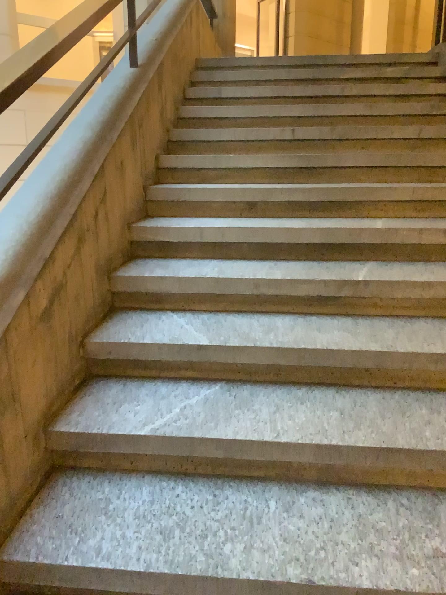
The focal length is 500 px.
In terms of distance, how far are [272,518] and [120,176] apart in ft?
4.97

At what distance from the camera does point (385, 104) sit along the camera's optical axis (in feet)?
10.8

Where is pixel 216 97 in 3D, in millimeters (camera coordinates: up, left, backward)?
(1391, 43, -3564)

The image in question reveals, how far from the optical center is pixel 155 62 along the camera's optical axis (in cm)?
285

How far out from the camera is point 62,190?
1737 mm

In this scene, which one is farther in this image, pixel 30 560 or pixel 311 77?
pixel 311 77

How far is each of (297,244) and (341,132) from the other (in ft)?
3.87

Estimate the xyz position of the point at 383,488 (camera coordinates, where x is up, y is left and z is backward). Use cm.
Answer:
(-56, -46, -140)

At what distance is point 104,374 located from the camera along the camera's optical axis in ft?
5.76

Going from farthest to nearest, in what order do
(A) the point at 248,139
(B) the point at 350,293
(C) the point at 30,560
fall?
1. (A) the point at 248,139
2. (B) the point at 350,293
3. (C) the point at 30,560

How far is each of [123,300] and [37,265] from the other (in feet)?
2.09

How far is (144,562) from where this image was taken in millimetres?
1157

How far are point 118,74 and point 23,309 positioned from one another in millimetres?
1863

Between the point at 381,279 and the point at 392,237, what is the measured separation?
0.29m

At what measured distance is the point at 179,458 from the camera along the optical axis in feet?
4.78

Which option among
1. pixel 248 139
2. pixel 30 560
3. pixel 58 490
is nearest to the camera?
pixel 30 560

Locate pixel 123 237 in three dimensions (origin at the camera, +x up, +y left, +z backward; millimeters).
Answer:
(240, 441, -2205)

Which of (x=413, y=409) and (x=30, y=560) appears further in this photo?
(x=413, y=409)

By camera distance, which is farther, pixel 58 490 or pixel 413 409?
pixel 413 409

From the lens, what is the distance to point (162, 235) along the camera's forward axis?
2219 mm

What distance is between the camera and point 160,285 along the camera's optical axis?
6.62 ft

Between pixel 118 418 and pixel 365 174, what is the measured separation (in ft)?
6.23

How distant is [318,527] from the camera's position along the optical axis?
4.10ft
